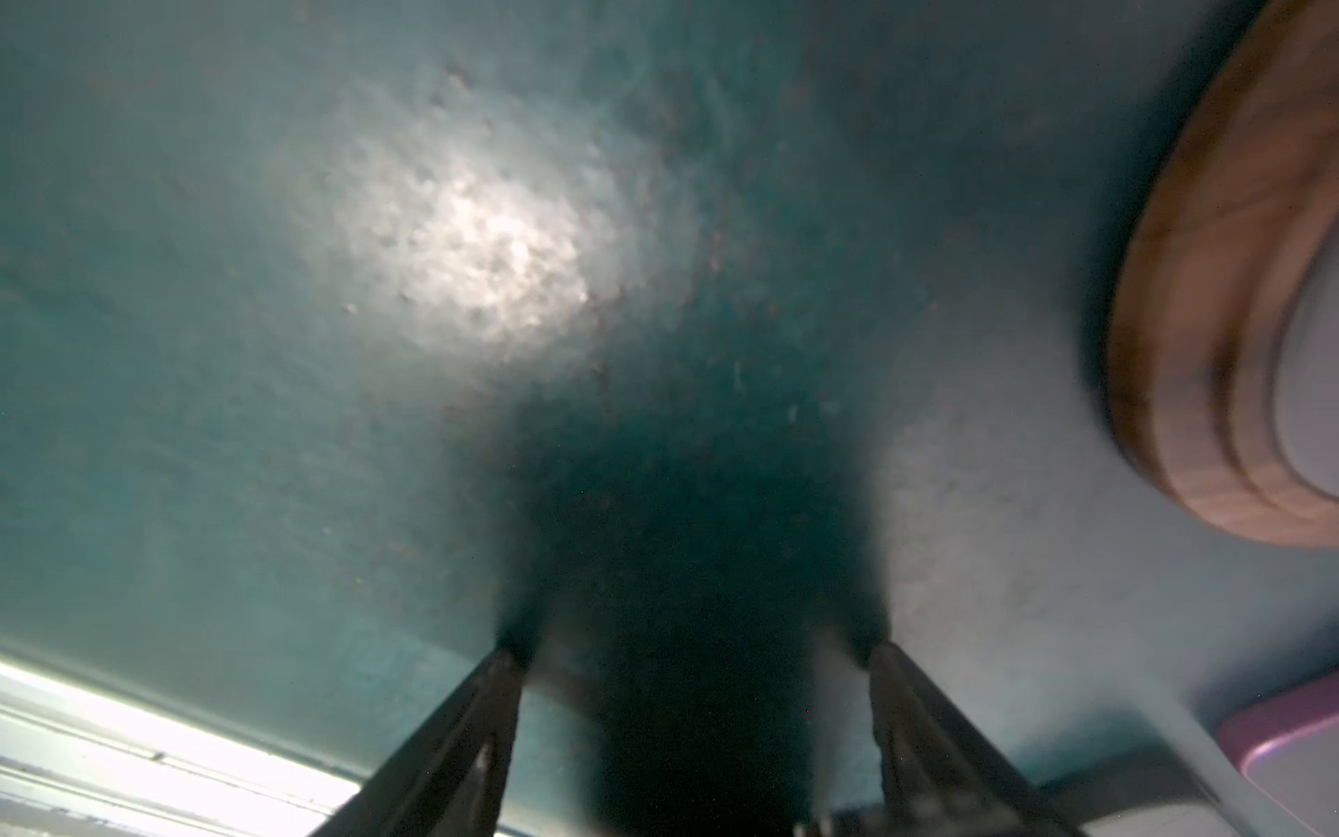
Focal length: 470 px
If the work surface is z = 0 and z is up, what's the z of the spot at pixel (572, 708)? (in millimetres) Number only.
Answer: 0
